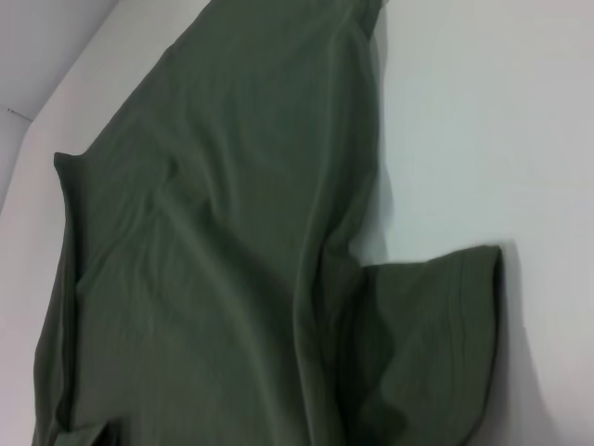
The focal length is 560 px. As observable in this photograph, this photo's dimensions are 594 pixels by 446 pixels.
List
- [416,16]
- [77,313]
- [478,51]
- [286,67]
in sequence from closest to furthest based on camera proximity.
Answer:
[478,51]
[416,16]
[286,67]
[77,313]

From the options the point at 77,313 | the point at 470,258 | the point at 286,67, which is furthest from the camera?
the point at 77,313

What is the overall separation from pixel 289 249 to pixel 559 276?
6.30 inches

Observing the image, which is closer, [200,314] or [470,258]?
[470,258]

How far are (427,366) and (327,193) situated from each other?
11.7cm

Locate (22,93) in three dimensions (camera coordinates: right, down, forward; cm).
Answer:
(-56.2, -26.6, 114.3)

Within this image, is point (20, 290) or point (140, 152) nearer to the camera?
point (140, 152)

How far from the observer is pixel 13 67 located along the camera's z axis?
3.580 ft

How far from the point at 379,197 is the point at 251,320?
10.1 cm

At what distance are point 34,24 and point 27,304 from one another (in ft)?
1.890

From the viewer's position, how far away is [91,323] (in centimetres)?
51.3

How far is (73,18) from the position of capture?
1.018m

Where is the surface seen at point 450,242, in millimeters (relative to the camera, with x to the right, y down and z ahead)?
(65, 8, 248)

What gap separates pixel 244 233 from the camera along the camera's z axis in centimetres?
37.4

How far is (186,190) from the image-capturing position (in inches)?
18.71

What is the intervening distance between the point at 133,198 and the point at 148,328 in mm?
179

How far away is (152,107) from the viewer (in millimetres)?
627

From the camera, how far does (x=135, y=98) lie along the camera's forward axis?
2.255ft

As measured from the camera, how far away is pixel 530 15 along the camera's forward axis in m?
0.266

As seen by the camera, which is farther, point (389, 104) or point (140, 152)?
point (140, 152)

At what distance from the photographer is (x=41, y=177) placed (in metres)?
0.928

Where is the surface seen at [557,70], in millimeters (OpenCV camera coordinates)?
(109, -66, 242)

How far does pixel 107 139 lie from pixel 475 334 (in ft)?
1.979
